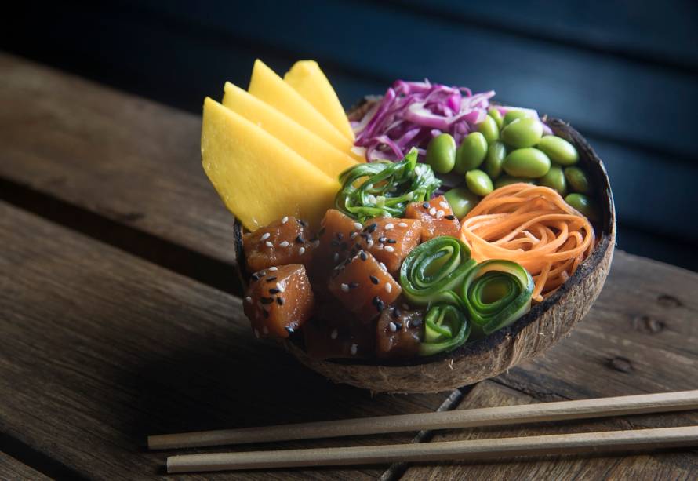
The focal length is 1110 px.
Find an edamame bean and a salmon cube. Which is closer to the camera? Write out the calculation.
Edamame bean: pixel (526, 163), depth ≈ 39.4 cm
Salmon cube: pixel (278, 300), depth ≈ 34.2 cm
Depths: 34.2 < 39.4
Closer to the camera: salmon cube
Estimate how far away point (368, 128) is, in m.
0.439
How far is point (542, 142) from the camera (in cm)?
40.0
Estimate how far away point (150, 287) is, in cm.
44.5
